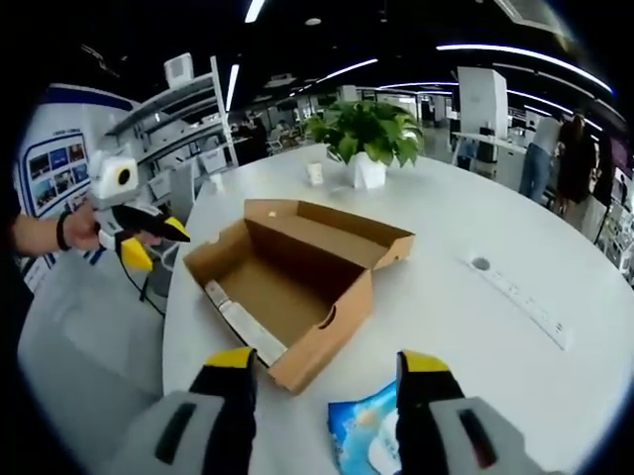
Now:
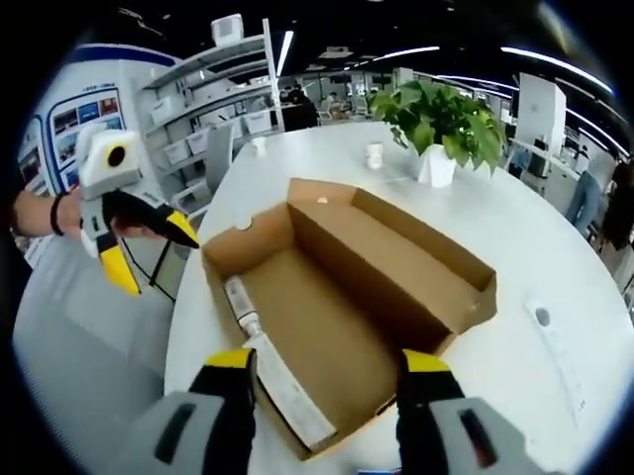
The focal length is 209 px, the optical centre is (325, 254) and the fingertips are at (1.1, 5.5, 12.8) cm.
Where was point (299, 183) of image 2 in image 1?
[252, 202]
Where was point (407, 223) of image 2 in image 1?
[341, 218]
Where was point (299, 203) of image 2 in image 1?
[254, 217]
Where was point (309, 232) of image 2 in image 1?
[264, 237]
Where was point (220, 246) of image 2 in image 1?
[197, 258]
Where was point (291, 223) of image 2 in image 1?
[249, 234]
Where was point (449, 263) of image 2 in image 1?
[370, 237]
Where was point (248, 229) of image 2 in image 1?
[217, 242]
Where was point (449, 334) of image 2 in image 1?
[363, 270]
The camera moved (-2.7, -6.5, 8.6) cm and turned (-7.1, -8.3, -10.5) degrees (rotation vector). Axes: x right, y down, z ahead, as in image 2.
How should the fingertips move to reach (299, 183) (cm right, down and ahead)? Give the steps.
In image 1: (252, 202)
Lens distortion: too large to triangulate
Depth ≈ 32.0 cm
Right of the camera ≈ -4.1 cm
Down from the camera ≈ -11.4 cm
Offset = (right, down, depth) - fingertips = (-4.1, -11.4, 32.0) - (1.1, 5.5, 12.8) = (-5.2, -16.9, 19.2) cm
If I closed now, would that point be between the fingertips? no
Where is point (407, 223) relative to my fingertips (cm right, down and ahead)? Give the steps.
In image 1: (341, 218)
Lens distortion: small
With the camera's turn undone = (341, 218) rotated by (7.1, 8.3, 10.5) degrees = (382, 196)
Shift in y = 196 - 223 = -27 px
Pixels from centre = 196 - 254 = -58 px
Depth = (focal length * move down - pixels from centre * move ahead) / shift = (209 * (-6.5) - (-58) * 8.6) / (-27) = (-1358.5 - (-498.8)) / (-27) = -859.7 / (-27) = 31.8 cm
Right of the camera ≈ 13.4 cm
Down from the camera ≈ -5.1 cm
Offset = (right, down, depth) - fingertips = (13.4, -5.1, 31.8) - (1.1, 5.5, 12.8) = (12.3, -10.6, 19.0) cm
If I closed now, would that point be between the fingertips? no
